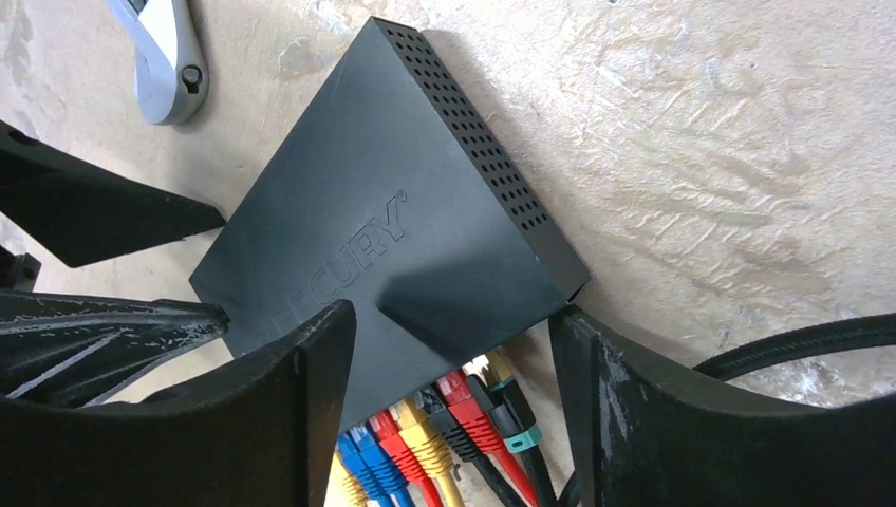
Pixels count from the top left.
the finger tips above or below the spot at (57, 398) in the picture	above
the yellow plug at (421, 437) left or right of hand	left
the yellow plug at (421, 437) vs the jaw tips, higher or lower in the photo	lower
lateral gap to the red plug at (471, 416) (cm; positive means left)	-0.7
